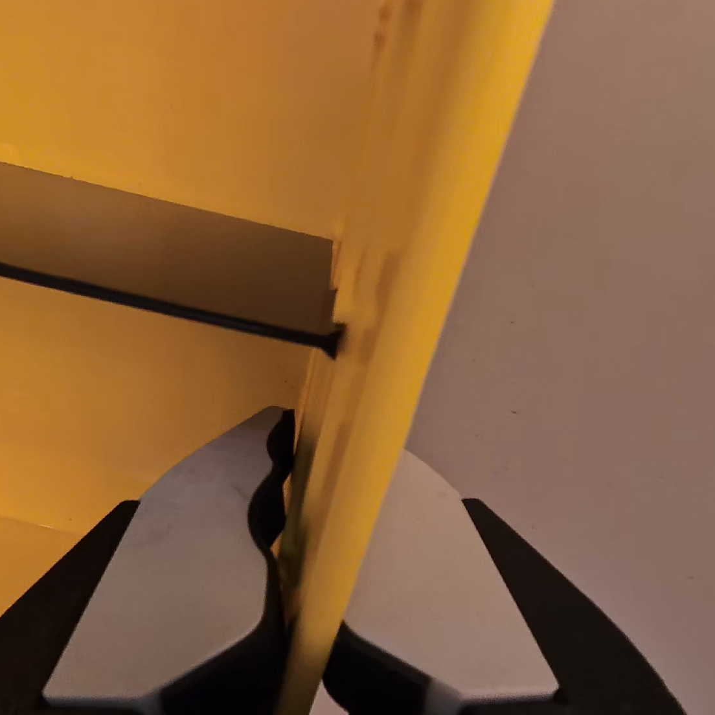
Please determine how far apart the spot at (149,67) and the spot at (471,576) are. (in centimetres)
13.6 cm
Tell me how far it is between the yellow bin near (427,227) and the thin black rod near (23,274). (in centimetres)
8.1 cm
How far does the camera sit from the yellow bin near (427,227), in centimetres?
5.8 cm
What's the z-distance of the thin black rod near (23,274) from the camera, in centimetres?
9.8 cm
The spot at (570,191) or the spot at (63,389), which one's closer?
The spot at (570,191)
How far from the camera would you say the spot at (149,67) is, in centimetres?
13.6 cm
